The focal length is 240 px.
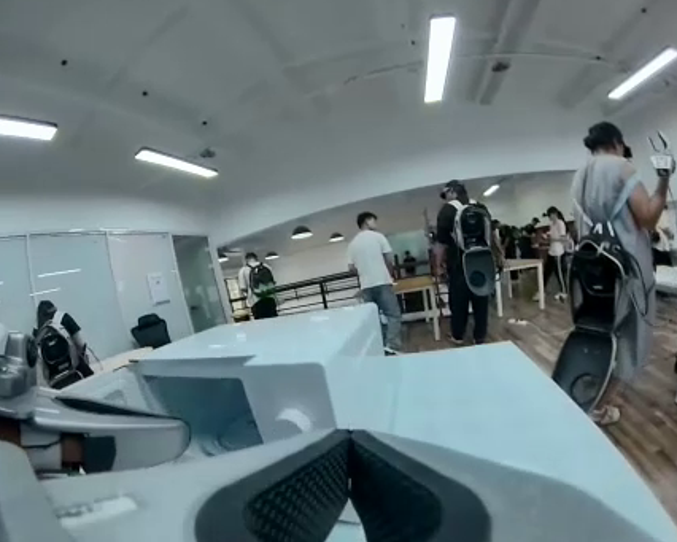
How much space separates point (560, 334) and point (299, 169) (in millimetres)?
4615

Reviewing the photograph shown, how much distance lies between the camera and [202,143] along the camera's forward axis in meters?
3.557

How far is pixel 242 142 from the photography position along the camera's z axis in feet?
12.852

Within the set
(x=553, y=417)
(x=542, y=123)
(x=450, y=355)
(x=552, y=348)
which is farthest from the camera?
(x=542, y=123)

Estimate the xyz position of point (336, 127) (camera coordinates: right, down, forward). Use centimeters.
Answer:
(-5.8, -251.3, 399.7)

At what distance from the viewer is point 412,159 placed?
3.753 metres

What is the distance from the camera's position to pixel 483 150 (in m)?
3.429

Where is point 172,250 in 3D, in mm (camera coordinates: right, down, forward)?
(-2802, -425, 3673)

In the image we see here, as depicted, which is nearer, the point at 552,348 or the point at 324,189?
the point at 552,348

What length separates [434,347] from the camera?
2577mm

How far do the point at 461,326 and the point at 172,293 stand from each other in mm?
4256

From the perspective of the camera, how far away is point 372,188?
3969mm

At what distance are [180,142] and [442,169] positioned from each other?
4160 mm

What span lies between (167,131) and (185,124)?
0.902 ft

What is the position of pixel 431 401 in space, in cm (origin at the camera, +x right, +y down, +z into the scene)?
(22.9, 31.5, 50.6)

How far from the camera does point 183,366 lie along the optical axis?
12.61 inches

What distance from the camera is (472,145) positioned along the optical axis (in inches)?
136.63

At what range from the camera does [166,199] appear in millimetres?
3738

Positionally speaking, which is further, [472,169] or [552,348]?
[472,169]

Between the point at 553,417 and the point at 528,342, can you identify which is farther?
the point at 528,342

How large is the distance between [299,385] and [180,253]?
189.85 inches

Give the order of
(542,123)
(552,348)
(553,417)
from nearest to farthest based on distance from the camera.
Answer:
(553,417) → (552,348) → (542,123)

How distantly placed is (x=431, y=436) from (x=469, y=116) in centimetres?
465.1
